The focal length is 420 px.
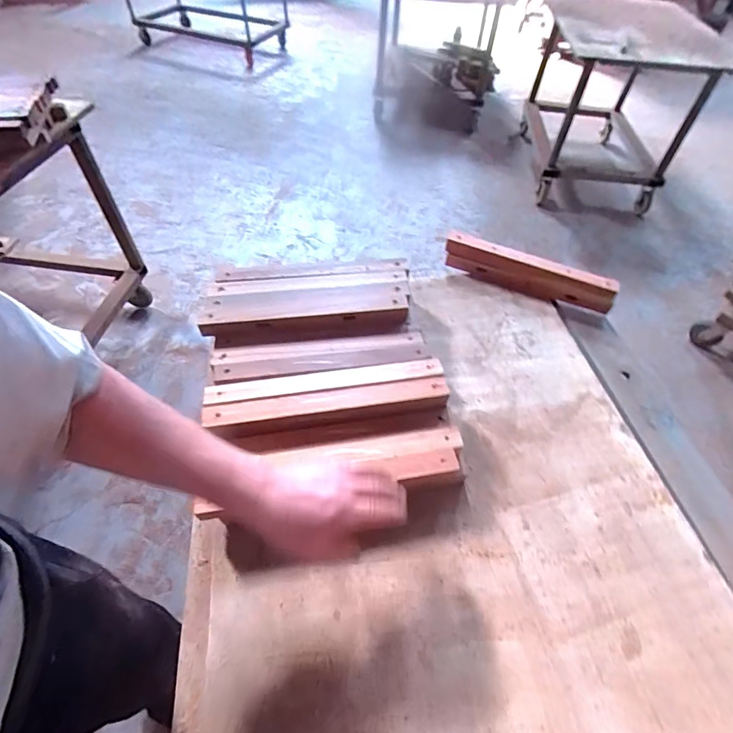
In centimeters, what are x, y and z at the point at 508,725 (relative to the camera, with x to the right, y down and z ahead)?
(14.5, 36.5, 42.7)

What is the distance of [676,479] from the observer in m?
0.597

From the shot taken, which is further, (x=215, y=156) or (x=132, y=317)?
(x=215, y=156)

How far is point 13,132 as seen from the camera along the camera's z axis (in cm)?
94.3

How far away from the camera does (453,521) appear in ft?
1.813

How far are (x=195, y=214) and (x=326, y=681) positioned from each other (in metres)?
2.141

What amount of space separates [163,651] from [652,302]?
6.904 feet

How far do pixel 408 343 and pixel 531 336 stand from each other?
0.252 meters

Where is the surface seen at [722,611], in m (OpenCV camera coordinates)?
(0.424, 0.292, 0.500)

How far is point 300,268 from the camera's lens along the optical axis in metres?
0.715

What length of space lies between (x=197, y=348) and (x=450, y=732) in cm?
142.1

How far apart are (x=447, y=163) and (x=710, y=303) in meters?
1.566

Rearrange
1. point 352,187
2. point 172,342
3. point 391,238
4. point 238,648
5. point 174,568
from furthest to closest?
1. point 352,187
2. point 391,238
3. point 172,342
4. point 174,568
5. point 238,648

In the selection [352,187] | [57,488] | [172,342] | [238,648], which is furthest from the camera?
[352,187]

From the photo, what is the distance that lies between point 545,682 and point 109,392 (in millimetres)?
526

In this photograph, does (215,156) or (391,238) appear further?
(215,156)

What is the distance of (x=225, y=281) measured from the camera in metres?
0.682

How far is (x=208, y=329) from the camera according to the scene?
0.634 m

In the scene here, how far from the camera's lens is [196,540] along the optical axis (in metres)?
0.546

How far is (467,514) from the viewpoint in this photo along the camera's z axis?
55.9 centimetres

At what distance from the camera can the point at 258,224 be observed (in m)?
2.075

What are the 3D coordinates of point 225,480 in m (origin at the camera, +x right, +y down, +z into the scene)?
(-0.128, 0.104, 0.382)

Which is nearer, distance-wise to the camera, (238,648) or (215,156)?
(238,648)
